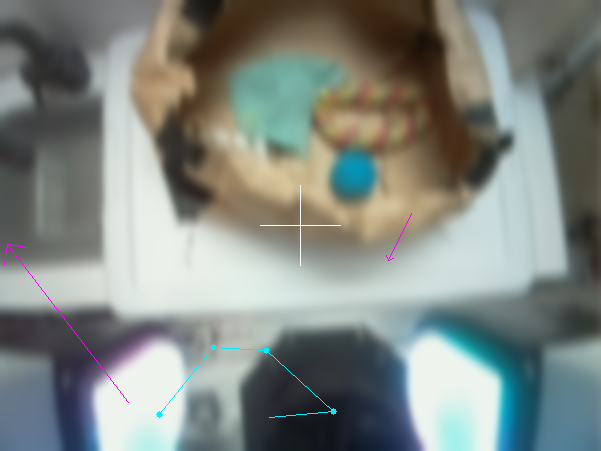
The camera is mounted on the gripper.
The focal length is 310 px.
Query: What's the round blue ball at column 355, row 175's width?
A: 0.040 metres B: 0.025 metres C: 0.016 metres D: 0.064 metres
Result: A
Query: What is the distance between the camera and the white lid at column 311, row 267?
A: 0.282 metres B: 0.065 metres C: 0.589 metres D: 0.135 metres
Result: A
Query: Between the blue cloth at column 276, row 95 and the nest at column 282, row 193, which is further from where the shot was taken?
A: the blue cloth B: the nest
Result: A
